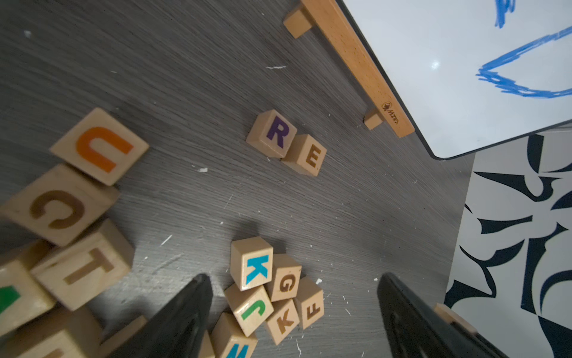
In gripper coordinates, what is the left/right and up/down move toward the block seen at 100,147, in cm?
Left: 10.4 centimetres and up: 5.0 centimetres
